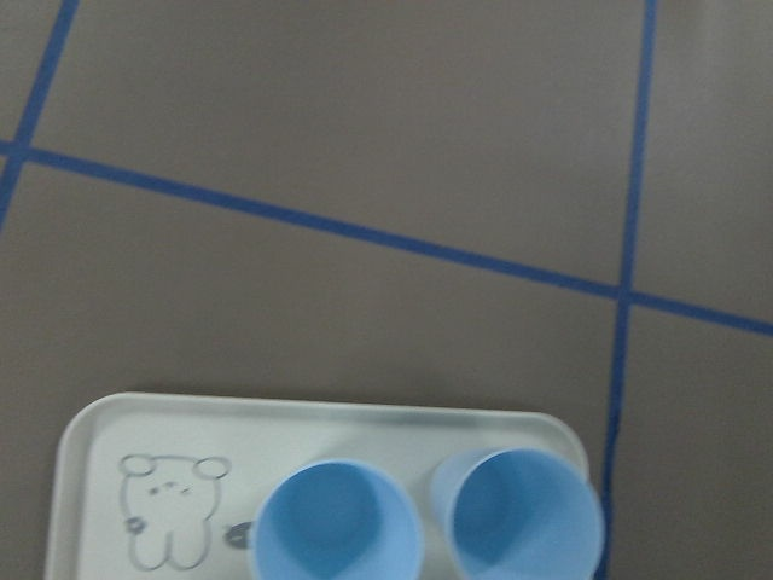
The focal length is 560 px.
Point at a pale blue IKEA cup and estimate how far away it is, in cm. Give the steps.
Position in the image: (339, 522)
Edge pixels: (256, 519), (418, 519)
Apparent size = 418 - 256 = 162 px
Actual size ~ 8.7 cm
Depth = focal length * actual size / apparent size = 560 * 8.7 / 162 = 30.1 cm
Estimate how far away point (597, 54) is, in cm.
38.5
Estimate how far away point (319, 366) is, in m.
0.329
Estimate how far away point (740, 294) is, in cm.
39.2
